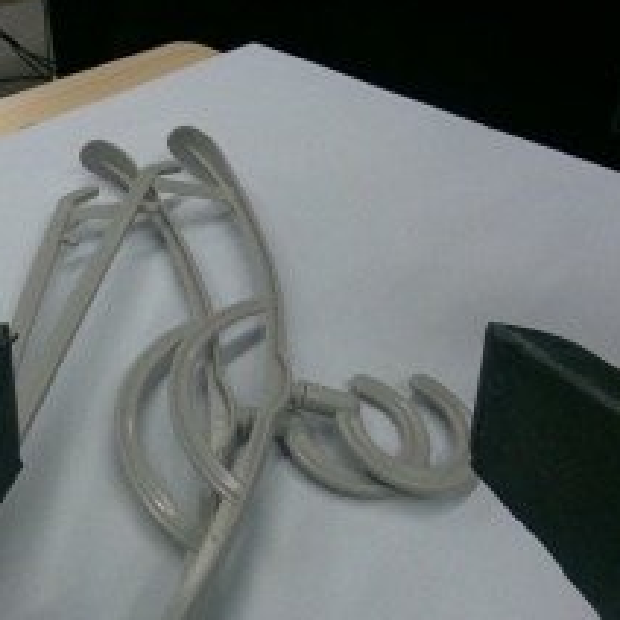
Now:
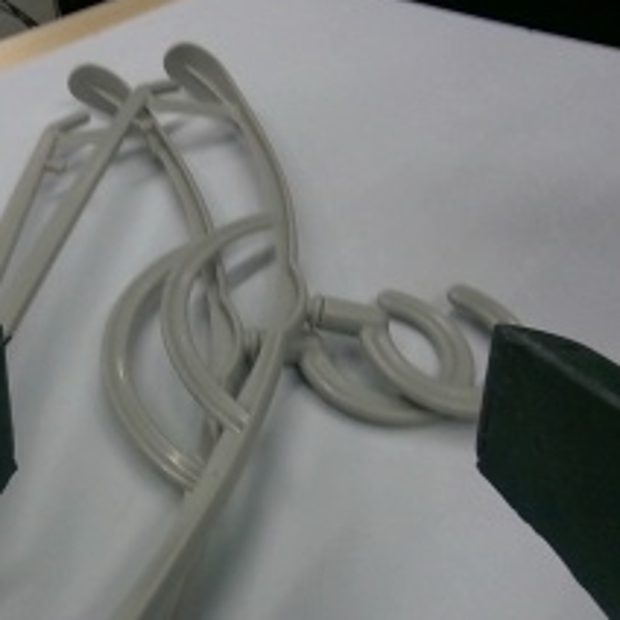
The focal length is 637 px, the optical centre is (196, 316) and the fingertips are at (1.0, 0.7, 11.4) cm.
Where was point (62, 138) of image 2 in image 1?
[76, 212]
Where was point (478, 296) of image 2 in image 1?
[435, 385]
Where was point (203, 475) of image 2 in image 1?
[205, 538]
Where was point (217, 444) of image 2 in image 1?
[216, 512]
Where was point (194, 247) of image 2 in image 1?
[198, 325]
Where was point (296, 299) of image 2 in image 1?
[283, 383]
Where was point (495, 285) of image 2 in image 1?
[451, 375]
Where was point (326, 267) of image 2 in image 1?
[308, 352]
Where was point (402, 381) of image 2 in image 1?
[368, 460]
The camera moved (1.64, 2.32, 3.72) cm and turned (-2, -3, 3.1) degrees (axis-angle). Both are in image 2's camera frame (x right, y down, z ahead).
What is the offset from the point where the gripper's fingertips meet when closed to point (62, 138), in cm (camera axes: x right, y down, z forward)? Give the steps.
In image 1: (76, 212)
Lens distortion: small
Without the rotation = (76, 212) rotated by (2, 3, -3.1) degrees = (104, 196)
Shift in y = 196 − 138 = 58 px
Pixels from centre = 196 − 316 = -120 px
Depth = (focal length × move down − pixels from centre × move ahead) / shift = (637 × 2.32 − (-120) × 3.72) / 58 = (1477.84 − (-446.4)) / 58 = 1924.24 / 58 = 33.2 cm
Right of the camera = (x − centre x) × depth / focal length = (62 − 196) × 33.2 / 637 = -7.0 cm
Down from the camera = (y − centre y) × depth / focal length = (138 − 316) × 33.2 / 637 = -9.3 cm
Offset = (right, down, depth) − fingertips = (-7.0, -9.3, 33.2) − (1.0, 0.7, 11.4) = (-8.0, -10.0, 21.8) cm
If I closed now, would that point be between the fingertips? no
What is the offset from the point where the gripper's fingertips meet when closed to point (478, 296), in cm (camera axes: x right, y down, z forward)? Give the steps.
In image 1: (435, 385)
Lens distortion: small
Without the rotation = (435, 385) rotated by (2, 3, -3.1) degrees = (476, 350)
Shift in y = 350 − 296 = 54 px
Pixels from centre = 350 − 316 = 34 px
Depth = (focal length × move down − pixels from centre × move ahead) / shift = (637 × 2.32 − 34 × 3.72) / 54 = (1477.84 − 126.48) / 54 = 1351.36 / 54 = 25.0 cm
Right of the camera = (x − centre x) × depth / focal length = (478 − 196) × 25.0 / 637 = 11.1 cm
Down from the camera = (y − centre y) × depth / focal length = (296 − 316) × 25.0 / 637 = -0.8 cm
Offset = (right, down, depth) − fingertips = (11.1, -0.8, 25.0) − (1.0, 0.7, 11.4) = (10.1, -1.5, 13.6) cm
If I closed now, would that point be between the fingertips? no
